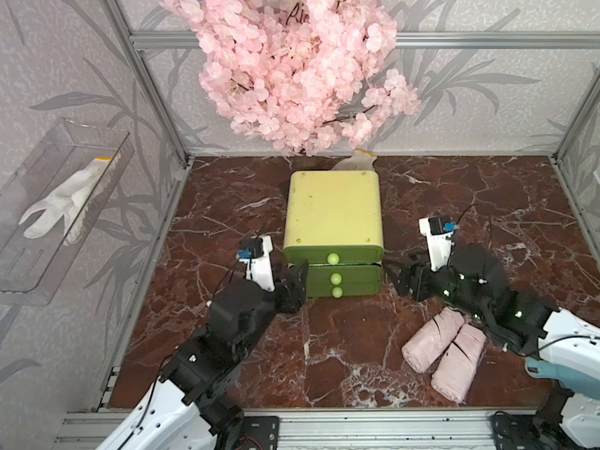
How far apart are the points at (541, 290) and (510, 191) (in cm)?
30.2
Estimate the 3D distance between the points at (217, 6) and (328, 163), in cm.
66.5
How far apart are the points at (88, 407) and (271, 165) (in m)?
0.72
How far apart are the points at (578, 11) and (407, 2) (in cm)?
40.3
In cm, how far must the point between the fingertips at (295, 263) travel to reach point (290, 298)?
11.0
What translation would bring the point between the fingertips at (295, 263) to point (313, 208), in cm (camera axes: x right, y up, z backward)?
2.6, 10.3, -6.4
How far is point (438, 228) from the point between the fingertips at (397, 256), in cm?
13.6
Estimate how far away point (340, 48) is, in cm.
65.4
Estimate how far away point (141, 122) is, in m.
1.05
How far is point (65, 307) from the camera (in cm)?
78.3
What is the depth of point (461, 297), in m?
0.63
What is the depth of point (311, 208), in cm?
82.5
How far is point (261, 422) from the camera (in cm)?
75.9
